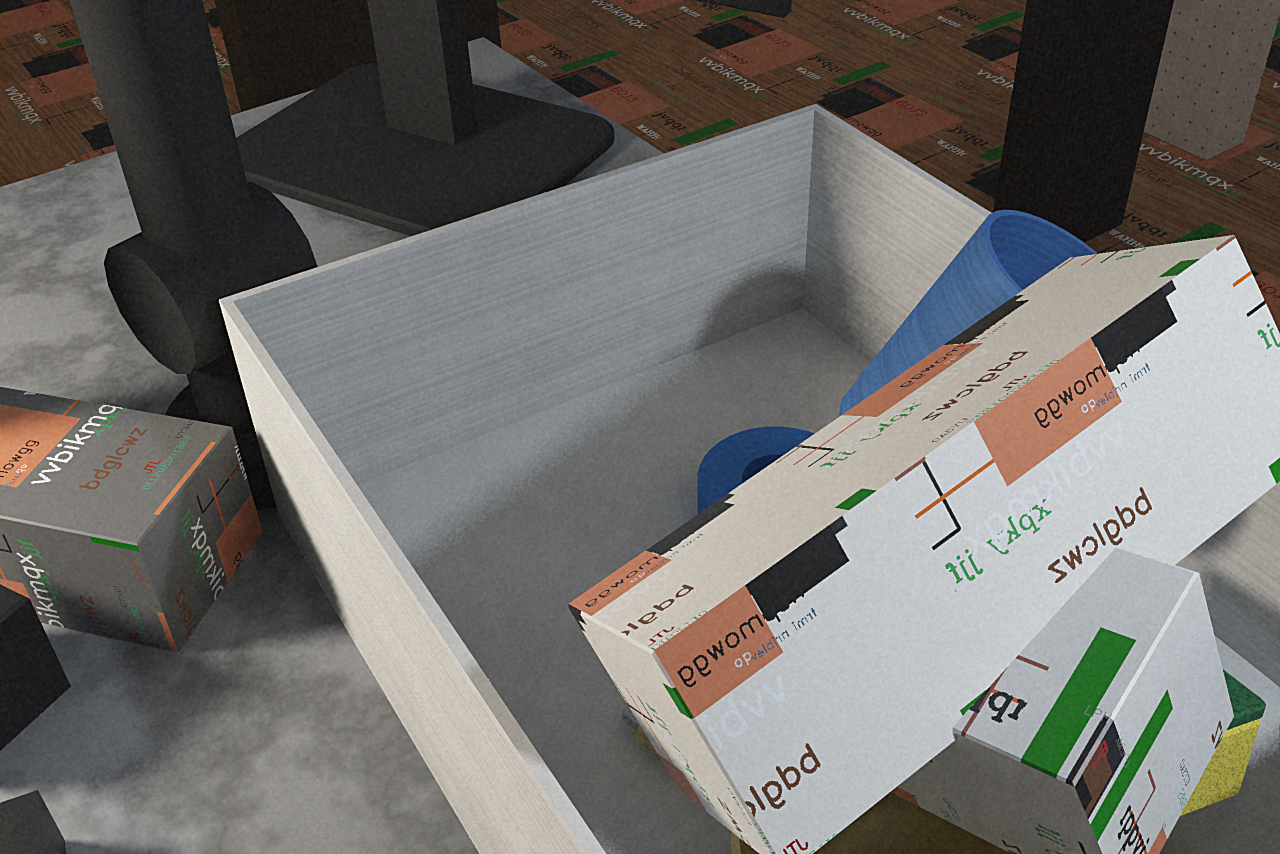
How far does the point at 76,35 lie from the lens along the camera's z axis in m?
2.77

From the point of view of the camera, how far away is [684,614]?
0.34 m

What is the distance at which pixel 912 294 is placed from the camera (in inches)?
25.14

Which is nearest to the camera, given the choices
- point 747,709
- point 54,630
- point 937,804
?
point 747,709

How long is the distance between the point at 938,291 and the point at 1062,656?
197mm

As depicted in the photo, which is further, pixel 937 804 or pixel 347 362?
pixel 347 362

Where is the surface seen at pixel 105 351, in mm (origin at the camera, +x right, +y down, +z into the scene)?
(-287, -40, 722)

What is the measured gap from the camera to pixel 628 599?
36.7 cm

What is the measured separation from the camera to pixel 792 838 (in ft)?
1.11

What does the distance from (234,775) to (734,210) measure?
346 mm

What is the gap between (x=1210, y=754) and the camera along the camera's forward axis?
0.39 m

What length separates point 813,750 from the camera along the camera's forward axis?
339mm

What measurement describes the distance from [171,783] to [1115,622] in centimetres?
35.0

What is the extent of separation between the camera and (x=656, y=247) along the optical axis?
2.126 feet

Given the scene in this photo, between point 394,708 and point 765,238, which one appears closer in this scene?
point 394,708

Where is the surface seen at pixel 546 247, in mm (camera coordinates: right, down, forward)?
(-42, -82, 612)

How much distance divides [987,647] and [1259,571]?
213mm
